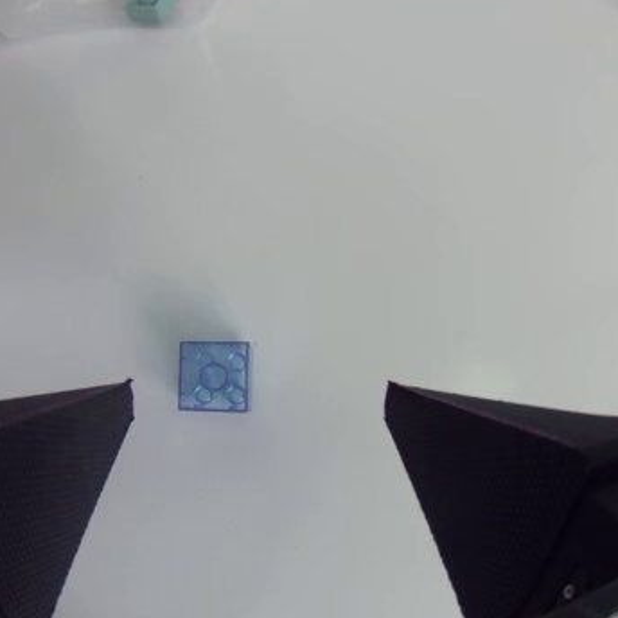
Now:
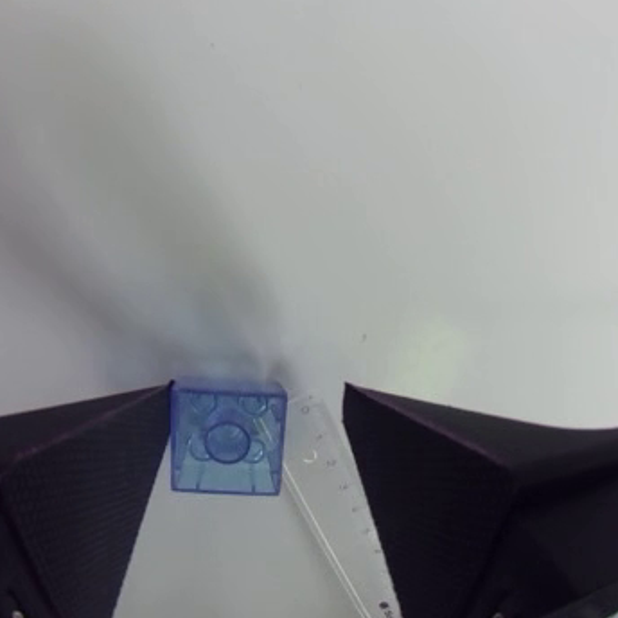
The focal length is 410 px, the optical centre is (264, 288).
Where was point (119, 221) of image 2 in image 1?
[100, 297]
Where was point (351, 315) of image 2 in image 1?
[245, 329]
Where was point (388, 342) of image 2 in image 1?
[275, 343]
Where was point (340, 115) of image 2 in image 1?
[224, 204]
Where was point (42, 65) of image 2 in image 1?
[44, 207]
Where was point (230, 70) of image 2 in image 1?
[154, 192]
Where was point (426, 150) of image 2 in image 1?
[286, 209]
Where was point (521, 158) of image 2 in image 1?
[371, 190]
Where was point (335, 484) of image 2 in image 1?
[255, 449]
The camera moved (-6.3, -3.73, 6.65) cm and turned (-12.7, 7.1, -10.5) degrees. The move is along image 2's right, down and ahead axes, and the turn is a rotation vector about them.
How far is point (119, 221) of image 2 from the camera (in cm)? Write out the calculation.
In image 1: (100, 297)
Lens distortion: too large to triangulate
Depth by eye ≈ 12.9 cm
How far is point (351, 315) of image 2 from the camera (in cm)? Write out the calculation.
In image 1: (245, 329)
Lens distortion: small
Corrected for the turn = (245, 329) rotated by (12.7, -7.1, 10.5) degrees = (195, 229)
Parallax in x = 195 - 351 = -156 px
Pixels from centre = 195 - 264 = -69 px
Depth = (focal length × move right - pixels from centre × move ahead) / parallax = (410 × (-6.3) - (-69) × 6.65) / (-156) = (-2583 - (-458.85)) / (-156) = -2124.15 / (-156) = 13.6 cm
